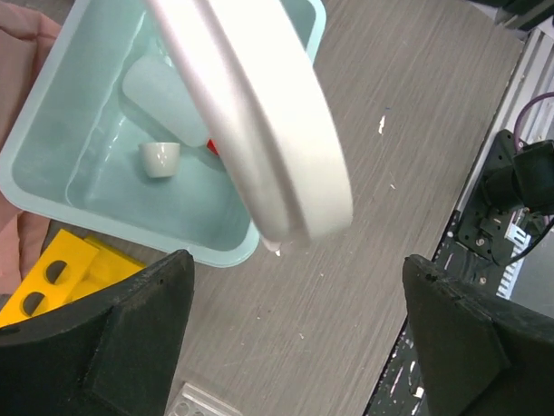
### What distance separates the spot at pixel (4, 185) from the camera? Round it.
Approximately 12 in

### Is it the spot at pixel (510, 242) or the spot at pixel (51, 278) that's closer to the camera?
The spot at pixel (51, 278)

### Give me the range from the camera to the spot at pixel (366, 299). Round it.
Approximately 20 in

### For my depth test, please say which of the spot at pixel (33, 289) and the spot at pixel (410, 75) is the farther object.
The spot at pixel (410, 75)

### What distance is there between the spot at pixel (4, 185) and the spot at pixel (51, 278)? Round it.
Approximately 4 in

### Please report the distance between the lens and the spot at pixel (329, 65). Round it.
Approximately 22 in

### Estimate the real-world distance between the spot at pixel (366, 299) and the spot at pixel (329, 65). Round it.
Approximately 13 in

